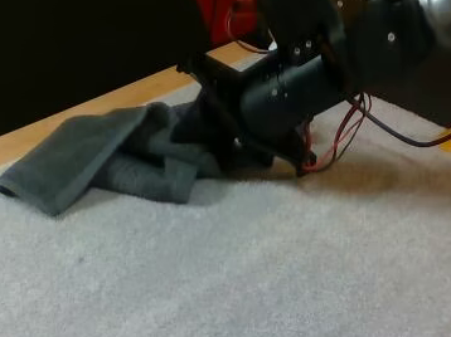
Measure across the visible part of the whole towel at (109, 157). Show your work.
True span ≈ 17.7 cm
Edges: (9, 167), (207, 149)
Apparent span = √((207 − 9)² + (167 − 149)²) = 199 px
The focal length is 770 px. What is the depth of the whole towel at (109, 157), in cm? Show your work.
Distance from the camera = focal length × true span / apparent span = 770 × 17.7 / 199 = 68.5 cm
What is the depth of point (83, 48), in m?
1.25
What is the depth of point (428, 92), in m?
0.85
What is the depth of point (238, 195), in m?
0.67
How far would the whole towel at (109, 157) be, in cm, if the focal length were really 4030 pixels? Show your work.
Distance from the camera = focal length × true span / apparent span = 4030 × 17.7 / 199 = 358.4 cm
